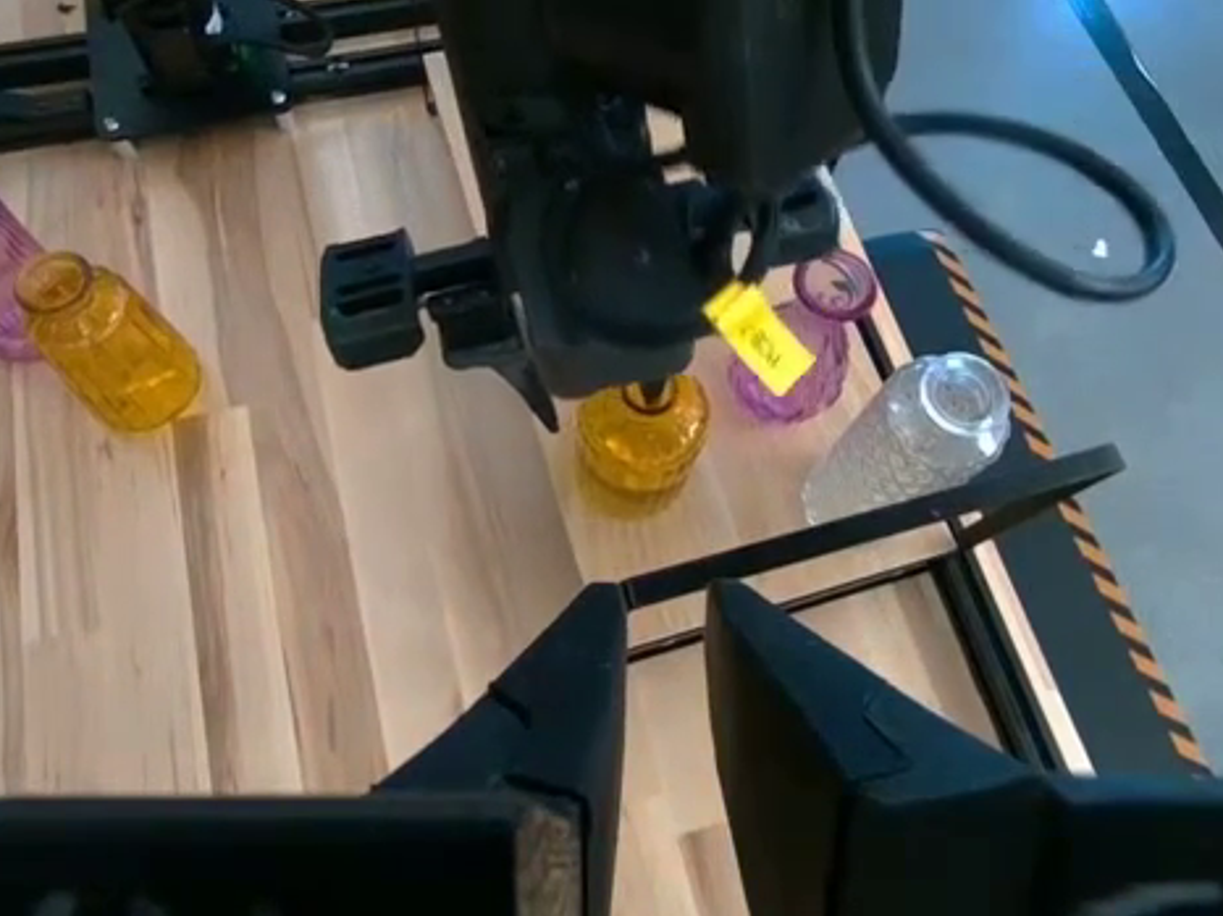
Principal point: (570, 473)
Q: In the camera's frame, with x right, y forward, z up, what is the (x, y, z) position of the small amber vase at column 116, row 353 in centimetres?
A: -24.3, 43.7, 6.0
